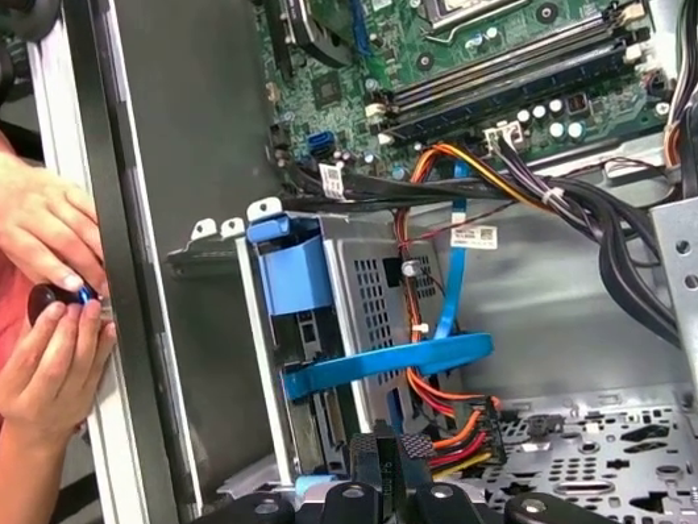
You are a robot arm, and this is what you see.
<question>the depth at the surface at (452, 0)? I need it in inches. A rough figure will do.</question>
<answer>About 12 inches</answer>
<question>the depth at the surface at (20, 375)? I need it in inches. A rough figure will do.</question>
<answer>About 17 inches</answer>
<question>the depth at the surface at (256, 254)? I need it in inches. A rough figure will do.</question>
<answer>About 9 inches</answer>
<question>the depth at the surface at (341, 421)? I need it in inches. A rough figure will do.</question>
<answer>About 9 inches</answer>
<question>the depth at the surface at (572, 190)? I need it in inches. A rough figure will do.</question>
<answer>About 10 inches</answer>
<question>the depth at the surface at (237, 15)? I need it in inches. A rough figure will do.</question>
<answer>About 15 inches</answer>
